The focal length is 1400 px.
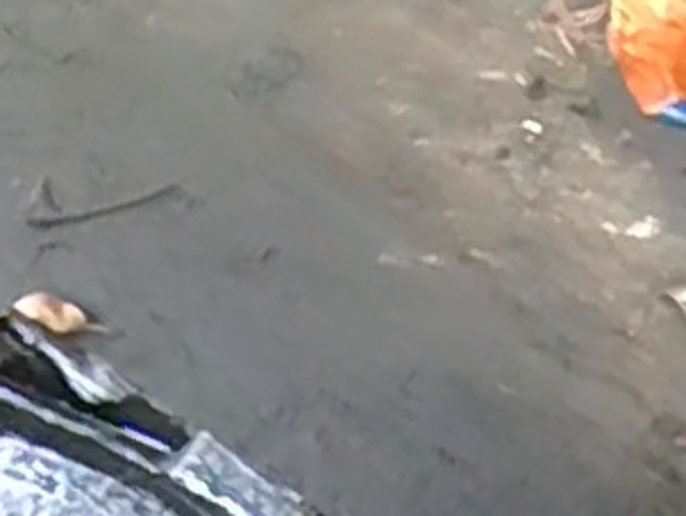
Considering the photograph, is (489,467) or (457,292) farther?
(457,292)

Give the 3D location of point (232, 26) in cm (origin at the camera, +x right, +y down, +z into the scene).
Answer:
(-9.7, -20.4, 124.2)

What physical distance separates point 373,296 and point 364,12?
0.355 meters

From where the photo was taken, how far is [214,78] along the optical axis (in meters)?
1.183

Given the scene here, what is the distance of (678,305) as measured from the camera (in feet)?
3.298

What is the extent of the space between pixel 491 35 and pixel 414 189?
221 mm

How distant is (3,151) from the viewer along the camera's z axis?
111.6 cm

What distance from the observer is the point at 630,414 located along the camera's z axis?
3.089ft

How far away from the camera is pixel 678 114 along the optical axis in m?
1.187

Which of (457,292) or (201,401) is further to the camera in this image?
(457,292)

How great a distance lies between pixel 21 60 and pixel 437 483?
0.545m

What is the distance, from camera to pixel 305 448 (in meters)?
0.912

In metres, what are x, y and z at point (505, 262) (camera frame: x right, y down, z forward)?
(0.122, 0.003, 1.049)

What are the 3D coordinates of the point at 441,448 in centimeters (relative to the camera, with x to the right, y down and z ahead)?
(6.5, 12.6, 92.6)

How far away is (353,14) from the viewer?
126.1cm

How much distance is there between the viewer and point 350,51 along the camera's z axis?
1.227m

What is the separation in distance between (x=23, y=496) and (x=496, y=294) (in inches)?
25.65

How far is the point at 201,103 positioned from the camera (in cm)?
116.5

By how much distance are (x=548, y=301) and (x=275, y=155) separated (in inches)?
10.07

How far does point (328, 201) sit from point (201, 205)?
0.097 metres

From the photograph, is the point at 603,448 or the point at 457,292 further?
the point at 457,292
